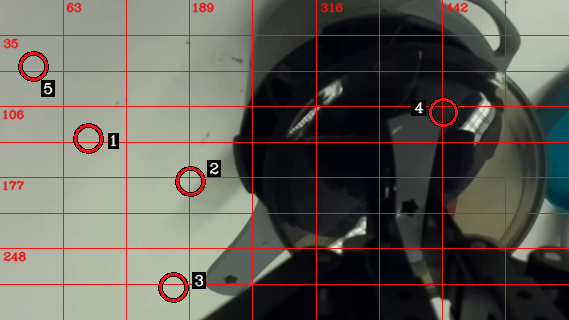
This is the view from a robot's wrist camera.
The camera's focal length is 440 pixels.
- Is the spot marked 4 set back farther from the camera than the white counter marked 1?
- No.
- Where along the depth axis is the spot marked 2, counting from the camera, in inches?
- 12.1 inches.
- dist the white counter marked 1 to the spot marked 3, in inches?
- 5.9 inches.
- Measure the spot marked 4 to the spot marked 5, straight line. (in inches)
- 8.9 inches.
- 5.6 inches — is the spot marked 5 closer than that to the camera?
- No.
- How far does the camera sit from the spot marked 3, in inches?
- 14.6 inches.
